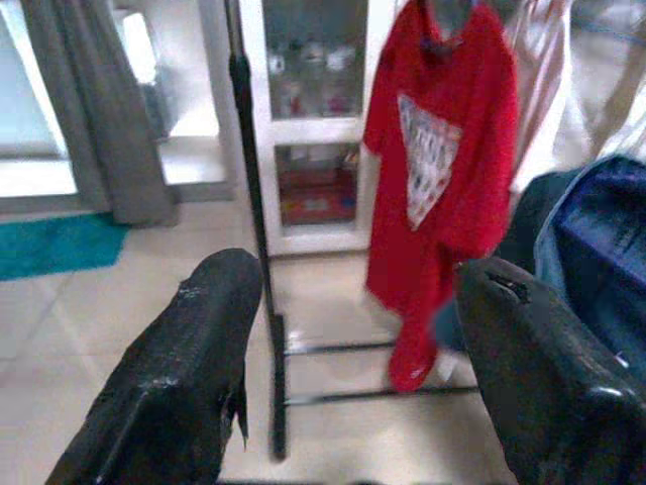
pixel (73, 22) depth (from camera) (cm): 104.1
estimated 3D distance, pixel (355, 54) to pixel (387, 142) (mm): 429
